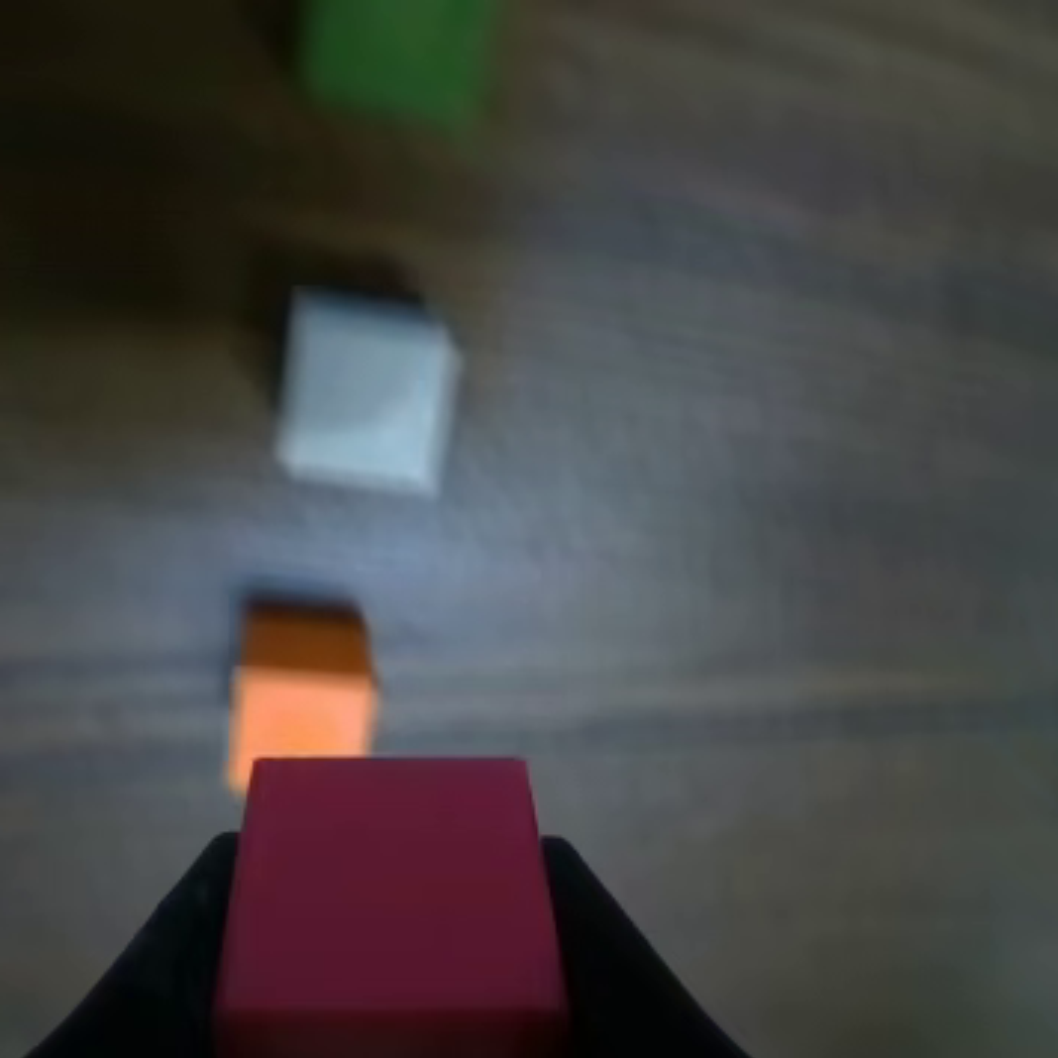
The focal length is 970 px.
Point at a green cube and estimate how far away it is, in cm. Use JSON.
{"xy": [396, 49], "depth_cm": 13.9}
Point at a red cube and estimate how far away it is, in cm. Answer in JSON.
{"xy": [381, 928], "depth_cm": 7.4}
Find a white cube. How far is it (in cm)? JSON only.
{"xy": [370, 393], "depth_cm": 16.9}
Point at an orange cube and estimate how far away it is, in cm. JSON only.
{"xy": [301, 705], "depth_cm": 17.7}
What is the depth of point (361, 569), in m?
0.198
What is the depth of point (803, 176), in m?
0.179
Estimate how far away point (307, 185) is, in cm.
17.0
